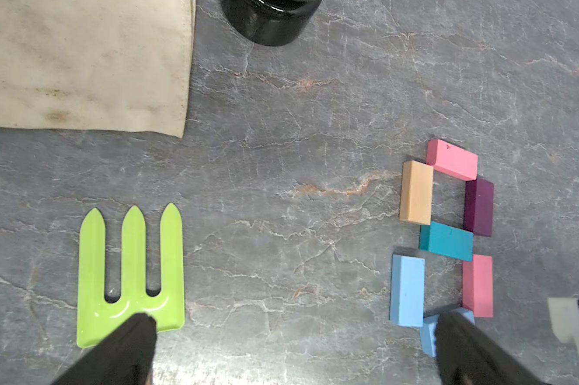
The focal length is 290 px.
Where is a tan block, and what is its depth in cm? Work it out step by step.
Pixel: (418, 173)
Endpoints: (414, 223), (418, 162)
Size in pixels = √((418 - 414)² + (223 - 162)²) = 61 px
Physical size ≈ 6.0 cm
Depth = focal length × physical size / size in pixels = 290 × 6.0 / 61 = 28.5 cm
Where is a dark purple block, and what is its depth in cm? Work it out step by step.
Pixel: (479, 188)
Endpoints: (477, 234), (480, 177)
Size in pixels = √((480 - 477)² + (234 - 177)²) = 57 px
Physical size ≈ 6.1 cm
Depth = focal length × physical size / size in pixels = 290 × 6.1 / 57 = 31.0 cm
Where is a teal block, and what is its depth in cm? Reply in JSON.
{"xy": [447, 241], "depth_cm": 31.2}
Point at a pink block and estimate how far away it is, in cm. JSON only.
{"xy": [453, 161], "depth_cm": 33.0}
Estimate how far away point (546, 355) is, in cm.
35.6
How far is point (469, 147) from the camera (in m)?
0.36
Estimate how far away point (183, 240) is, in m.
0.24
